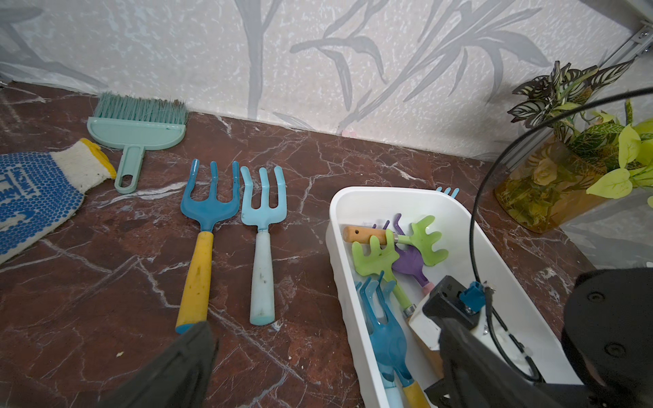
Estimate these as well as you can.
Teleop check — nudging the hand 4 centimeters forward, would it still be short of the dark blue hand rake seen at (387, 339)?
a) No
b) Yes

b)

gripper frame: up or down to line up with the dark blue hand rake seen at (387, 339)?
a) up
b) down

b)

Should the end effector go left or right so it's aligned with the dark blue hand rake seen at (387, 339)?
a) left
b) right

b)

